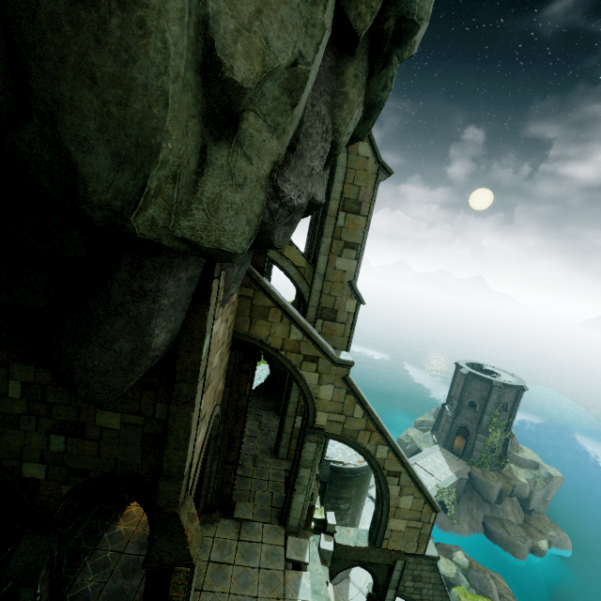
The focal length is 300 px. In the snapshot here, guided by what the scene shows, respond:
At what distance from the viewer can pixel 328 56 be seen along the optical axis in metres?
6.73

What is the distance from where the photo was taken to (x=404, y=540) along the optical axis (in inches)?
497

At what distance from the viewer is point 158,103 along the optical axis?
3.83 meters

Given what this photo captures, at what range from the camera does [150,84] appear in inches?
146

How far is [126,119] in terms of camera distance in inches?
153

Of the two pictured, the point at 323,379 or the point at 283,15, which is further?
the point at 323,379

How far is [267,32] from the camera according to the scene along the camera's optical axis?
4398mm

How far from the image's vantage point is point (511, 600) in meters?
23.5

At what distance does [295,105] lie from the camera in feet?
17.2

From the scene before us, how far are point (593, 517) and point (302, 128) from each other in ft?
240

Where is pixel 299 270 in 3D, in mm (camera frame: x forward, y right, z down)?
(14742, -69, -1451)

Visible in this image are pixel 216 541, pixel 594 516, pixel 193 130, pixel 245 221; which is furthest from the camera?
pixel 594 516

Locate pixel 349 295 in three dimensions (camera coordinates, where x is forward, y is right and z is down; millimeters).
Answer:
(15055, 2470, -259)

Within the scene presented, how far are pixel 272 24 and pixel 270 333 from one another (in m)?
8.33

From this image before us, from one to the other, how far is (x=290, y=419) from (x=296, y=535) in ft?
16.3

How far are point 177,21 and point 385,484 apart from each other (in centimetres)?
1462

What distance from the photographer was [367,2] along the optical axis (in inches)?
234

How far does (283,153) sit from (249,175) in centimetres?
132

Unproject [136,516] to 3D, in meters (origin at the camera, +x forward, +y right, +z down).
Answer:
(11.58, -6.31, 8.34)

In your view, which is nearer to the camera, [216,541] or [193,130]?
[193,130]

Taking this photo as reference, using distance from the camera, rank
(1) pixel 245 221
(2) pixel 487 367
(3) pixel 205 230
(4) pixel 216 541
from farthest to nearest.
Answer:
(2) pixel 487 367, (4) pixel 216 541, (1) pixel 245 221, (3) pixel 205 230

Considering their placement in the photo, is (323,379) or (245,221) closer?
(245,221)

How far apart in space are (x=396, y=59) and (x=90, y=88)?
23.8ft
